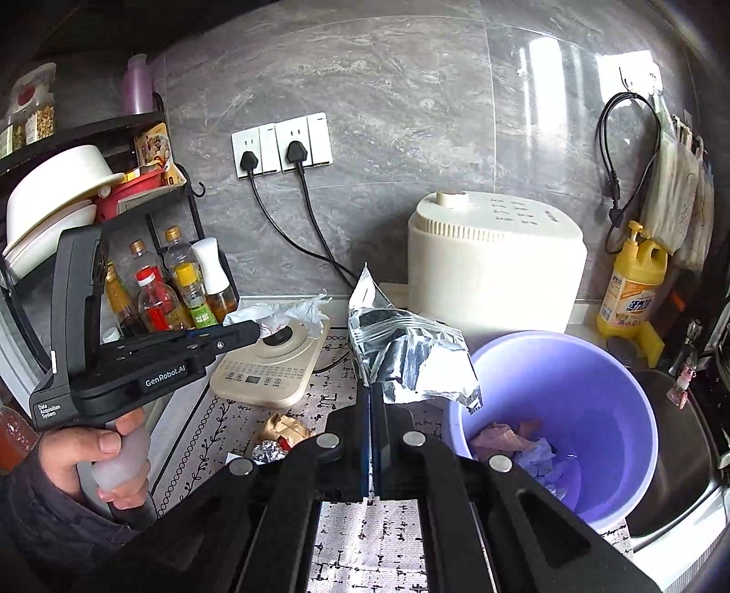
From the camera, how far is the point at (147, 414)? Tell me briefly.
Measured from the camera, the point at (147, 414) is 34.8 centimeters away.

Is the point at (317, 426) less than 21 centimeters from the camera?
No.

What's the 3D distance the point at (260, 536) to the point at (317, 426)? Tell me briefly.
distance from the point at (260, 536) to the point at (317, 426) is roughly 34.4 centimeters

